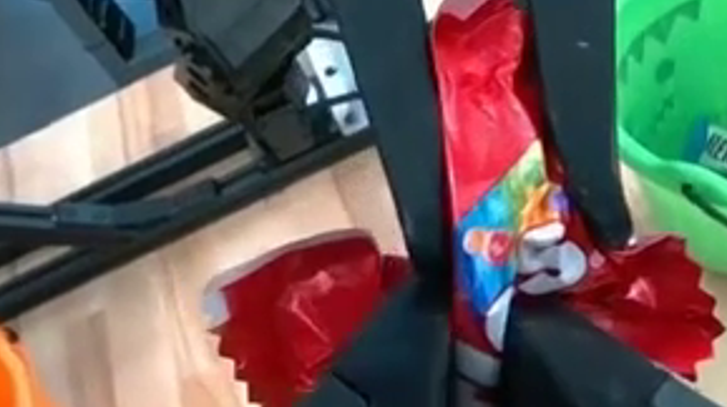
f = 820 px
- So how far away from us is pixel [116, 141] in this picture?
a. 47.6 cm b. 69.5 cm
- b. 69.5 cm
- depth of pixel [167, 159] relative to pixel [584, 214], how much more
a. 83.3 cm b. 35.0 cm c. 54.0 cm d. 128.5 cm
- c. 54.0 cm
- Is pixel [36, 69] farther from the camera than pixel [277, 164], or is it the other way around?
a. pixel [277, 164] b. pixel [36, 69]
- b. pixel [36, 69]
